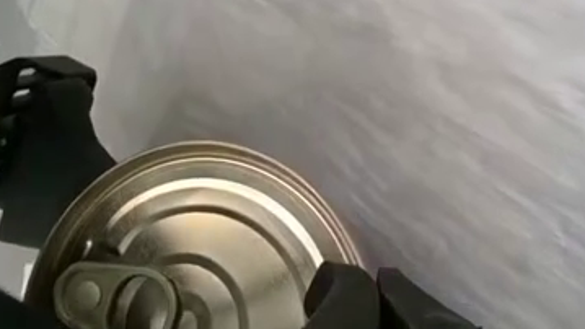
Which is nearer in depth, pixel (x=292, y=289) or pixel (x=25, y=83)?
pixel (x=292, y=289)
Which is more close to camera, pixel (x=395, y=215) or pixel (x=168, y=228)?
pixel (x=168, y=228)
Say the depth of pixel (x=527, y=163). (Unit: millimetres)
131mm
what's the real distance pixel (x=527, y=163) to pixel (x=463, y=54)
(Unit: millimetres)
36mm
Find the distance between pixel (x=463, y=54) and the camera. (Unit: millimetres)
147mm
